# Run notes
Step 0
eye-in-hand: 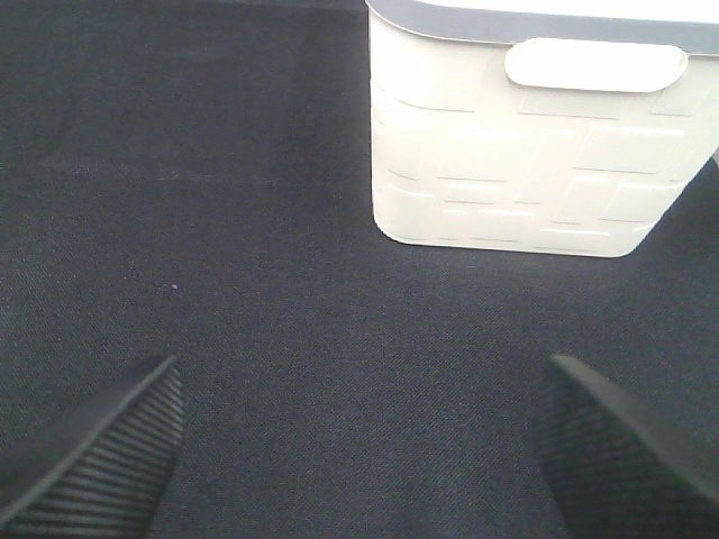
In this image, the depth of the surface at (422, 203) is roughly 41 cm.
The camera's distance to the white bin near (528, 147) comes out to 35 cm.
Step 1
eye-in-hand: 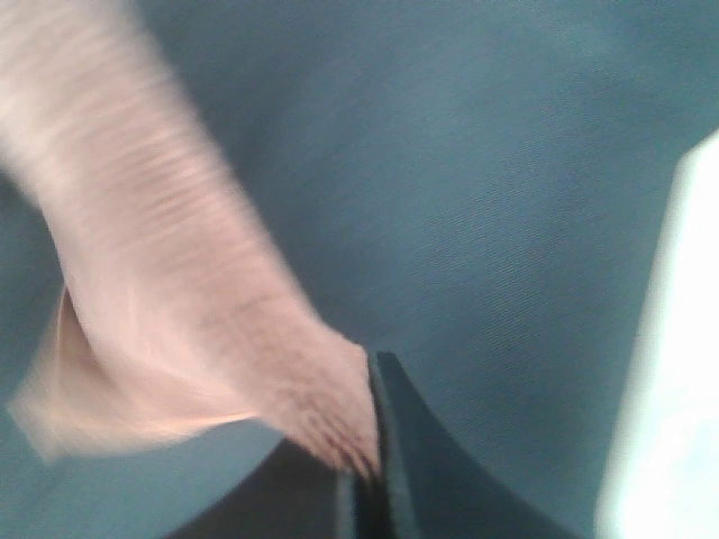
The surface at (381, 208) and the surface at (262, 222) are 8 cm apart.
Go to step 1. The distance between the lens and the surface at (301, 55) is 42 cm.
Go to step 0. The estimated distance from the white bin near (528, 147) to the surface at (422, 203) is 9 cm.
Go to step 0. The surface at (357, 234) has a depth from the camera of 46 cm.
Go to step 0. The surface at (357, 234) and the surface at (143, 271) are 17 cm apart.
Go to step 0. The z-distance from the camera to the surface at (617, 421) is 9 cm.
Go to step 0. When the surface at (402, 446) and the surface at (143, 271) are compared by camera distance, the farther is the surface at (143, 271).
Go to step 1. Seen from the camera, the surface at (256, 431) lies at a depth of 33 cm.
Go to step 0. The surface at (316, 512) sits 33 cm from the camera.
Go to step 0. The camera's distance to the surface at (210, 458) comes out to 35 cm.
